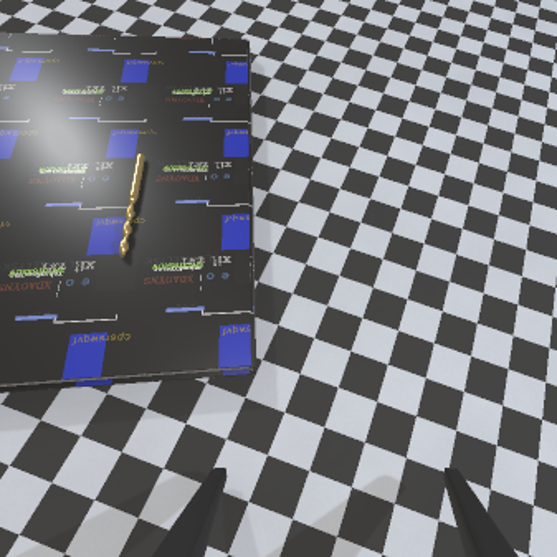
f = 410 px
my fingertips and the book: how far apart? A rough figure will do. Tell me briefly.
Roughly 144 millimetres.
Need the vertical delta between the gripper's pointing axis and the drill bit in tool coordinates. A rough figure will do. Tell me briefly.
Looks like 77 millimetres up.
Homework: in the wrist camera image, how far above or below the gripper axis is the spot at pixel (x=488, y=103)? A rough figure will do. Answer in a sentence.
Offset is 121 millimetres up.
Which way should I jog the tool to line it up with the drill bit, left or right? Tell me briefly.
Left, that's it.
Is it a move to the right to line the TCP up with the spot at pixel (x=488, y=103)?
Yes
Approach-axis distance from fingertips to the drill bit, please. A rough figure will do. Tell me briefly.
Around 65 millimetres forward.
